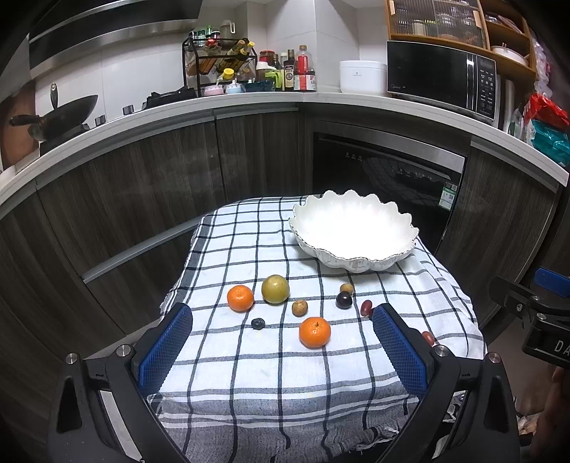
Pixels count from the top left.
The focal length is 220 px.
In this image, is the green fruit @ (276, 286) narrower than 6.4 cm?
yes
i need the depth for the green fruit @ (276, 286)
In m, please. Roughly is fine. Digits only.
0.35
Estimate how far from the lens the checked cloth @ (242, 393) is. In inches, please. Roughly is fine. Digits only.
9
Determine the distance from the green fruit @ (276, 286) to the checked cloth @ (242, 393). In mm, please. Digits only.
176
